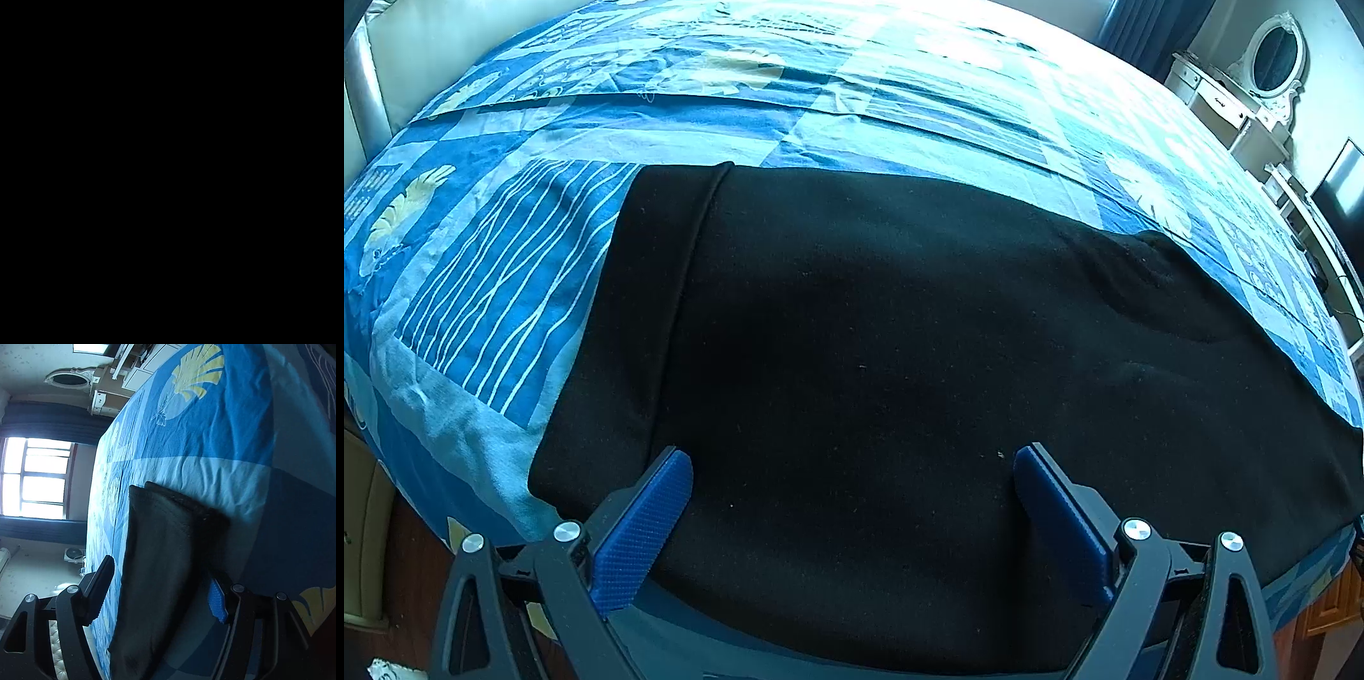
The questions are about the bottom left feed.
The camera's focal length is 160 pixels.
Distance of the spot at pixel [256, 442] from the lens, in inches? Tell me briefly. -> From the lens, the spot at pixel [256, 442] is about 3.2 inches away.
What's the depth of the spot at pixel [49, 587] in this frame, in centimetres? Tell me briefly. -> Measured from the camera, the spot at pixel [49, 587] is 182.4 centimetres away.
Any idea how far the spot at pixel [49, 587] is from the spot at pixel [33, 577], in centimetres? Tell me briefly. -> From the spot at pixel [49, 587] to the spot at pixel [33, 577] it is 42.9 centimetres.
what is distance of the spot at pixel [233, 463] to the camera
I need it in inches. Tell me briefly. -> The camera sees the spot at pixel [233, 463] at a depth of 3.9 inches.
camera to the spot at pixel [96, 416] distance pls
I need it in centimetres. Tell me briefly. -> From the lens, the spot at pixel [96, 416] is about 238.1 centimetres away.
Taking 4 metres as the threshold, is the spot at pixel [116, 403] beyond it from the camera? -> nope
